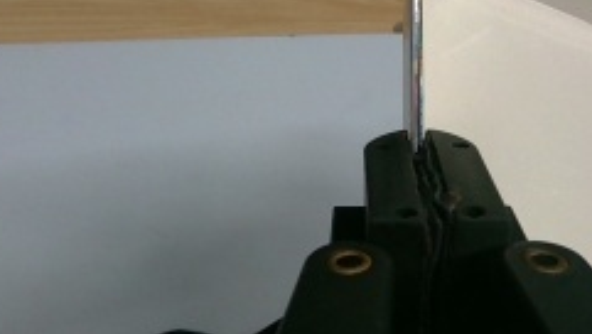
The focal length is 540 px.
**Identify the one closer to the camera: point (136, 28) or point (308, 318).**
point (308, 318)

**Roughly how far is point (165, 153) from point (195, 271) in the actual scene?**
77 millimeters

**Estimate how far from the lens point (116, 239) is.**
288 millimeters

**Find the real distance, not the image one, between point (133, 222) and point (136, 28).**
174 millimeters

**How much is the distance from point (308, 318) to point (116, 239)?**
245 millimeters

